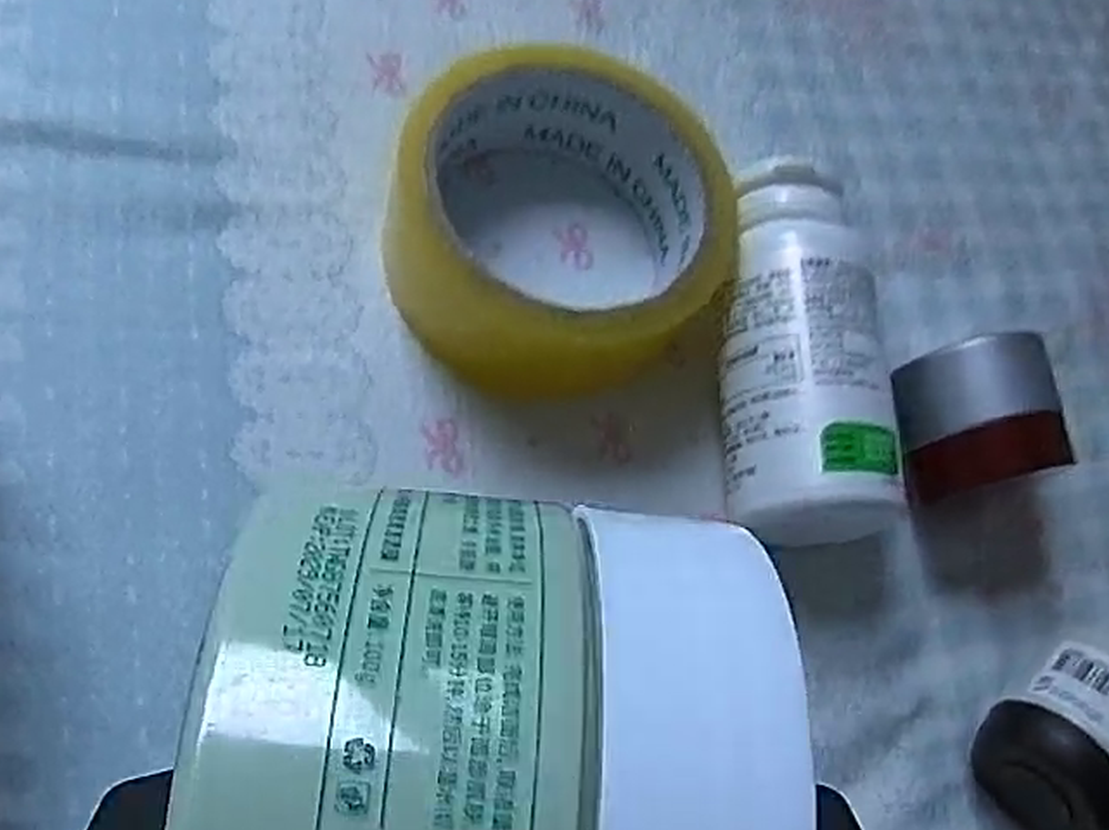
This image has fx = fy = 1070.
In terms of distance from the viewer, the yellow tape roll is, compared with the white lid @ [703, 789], farther.
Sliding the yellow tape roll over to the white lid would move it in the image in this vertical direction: down.
